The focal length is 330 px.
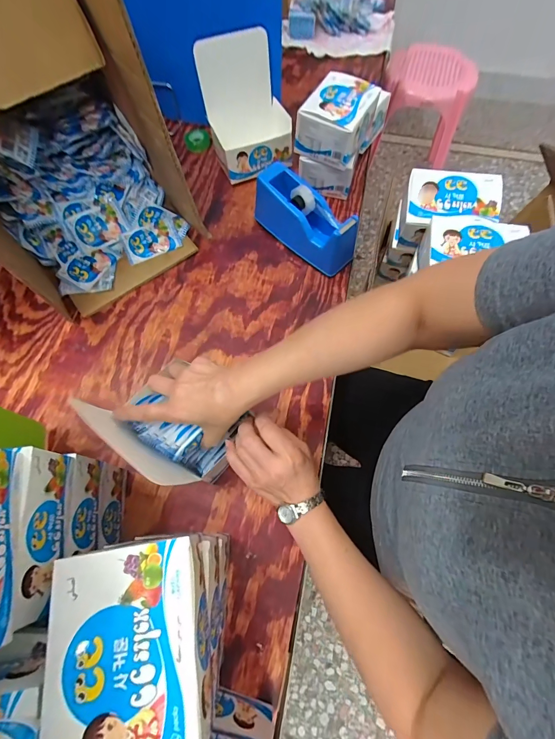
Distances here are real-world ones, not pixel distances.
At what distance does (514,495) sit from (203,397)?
0.283 metres

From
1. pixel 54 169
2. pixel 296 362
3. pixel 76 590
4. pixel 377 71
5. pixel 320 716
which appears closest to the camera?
pixel 76 590

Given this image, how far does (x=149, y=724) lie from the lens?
0.223 metres

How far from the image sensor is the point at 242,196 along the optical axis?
28.46 inches

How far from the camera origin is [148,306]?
0.611 meters

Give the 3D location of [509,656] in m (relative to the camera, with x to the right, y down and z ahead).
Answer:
(0.120, 0.149, 0.174)

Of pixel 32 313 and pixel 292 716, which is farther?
pixel 292 716

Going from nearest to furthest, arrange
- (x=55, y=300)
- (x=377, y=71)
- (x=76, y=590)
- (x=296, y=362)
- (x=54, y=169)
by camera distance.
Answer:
(x=76, y=590)
(x=296, y=362)
(x=55, y=300)
(x=54, y=169)
(x=377, y=71)

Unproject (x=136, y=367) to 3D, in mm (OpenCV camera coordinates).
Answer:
(-237, -3, 563)

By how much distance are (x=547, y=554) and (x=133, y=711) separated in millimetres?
277

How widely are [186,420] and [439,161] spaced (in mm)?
1860

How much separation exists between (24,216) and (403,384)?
2.448 feet

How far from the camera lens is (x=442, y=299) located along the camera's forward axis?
0.290 m

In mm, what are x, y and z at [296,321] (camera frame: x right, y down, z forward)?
(34, -84, 585)

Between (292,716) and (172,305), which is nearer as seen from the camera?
(172,305)

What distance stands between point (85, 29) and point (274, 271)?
39.9 cm

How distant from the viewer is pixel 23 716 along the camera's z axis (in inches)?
9.11

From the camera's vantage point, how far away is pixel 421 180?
576mm

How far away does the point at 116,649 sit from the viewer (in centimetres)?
23.7

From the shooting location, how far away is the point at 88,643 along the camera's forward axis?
0.782 ft

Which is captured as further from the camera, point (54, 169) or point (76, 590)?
point (54, 169)

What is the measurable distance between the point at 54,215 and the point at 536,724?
0.824 metres

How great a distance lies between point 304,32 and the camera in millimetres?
1040
